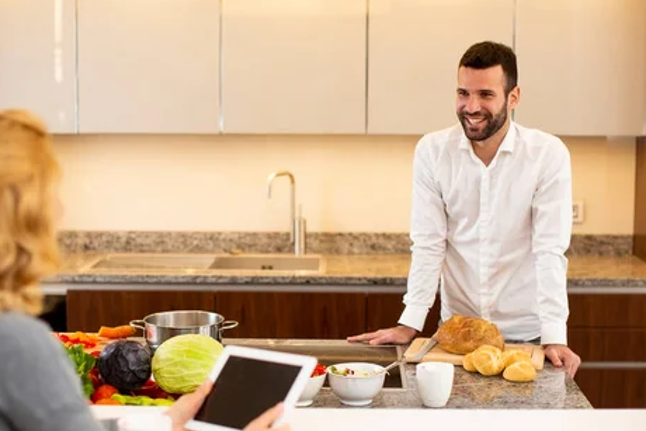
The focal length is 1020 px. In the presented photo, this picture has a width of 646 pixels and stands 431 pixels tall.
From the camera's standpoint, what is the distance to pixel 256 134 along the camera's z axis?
4376 mm

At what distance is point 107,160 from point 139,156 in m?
0.14

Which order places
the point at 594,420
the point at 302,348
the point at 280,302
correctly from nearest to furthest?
the point at 594,420, the point at 302,348, the point at 280,302

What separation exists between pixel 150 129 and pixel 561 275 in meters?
1.89

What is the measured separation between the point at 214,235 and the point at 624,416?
9.04ft

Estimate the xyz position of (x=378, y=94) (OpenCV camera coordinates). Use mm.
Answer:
(220, -480, 4078)

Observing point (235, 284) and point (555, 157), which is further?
point (235, 284)

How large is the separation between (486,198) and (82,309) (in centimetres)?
167

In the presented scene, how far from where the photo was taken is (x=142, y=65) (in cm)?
407

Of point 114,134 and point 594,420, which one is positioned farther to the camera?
point 114,134

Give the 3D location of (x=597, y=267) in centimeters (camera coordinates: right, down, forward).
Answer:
(110, 21, 410)

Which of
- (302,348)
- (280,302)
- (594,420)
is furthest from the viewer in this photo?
(280,302)

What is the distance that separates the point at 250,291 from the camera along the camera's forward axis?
388cm

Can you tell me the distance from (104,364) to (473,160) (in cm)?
139

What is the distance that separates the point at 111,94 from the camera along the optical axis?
4.10 metres

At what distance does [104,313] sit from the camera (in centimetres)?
389

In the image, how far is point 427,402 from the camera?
215 cm

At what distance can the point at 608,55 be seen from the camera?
404cm

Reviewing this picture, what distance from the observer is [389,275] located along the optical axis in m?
3.87

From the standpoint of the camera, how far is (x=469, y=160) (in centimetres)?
310

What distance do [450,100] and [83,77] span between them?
146cm

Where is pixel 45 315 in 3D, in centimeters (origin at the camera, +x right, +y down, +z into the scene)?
(-112, 40, 411)

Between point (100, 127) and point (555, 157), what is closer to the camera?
point (555, 157)
